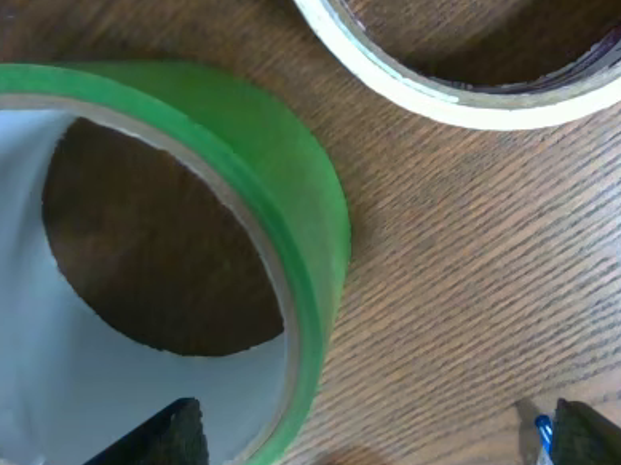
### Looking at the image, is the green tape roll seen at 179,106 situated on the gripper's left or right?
left

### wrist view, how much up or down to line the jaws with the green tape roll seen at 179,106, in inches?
up by 2.2

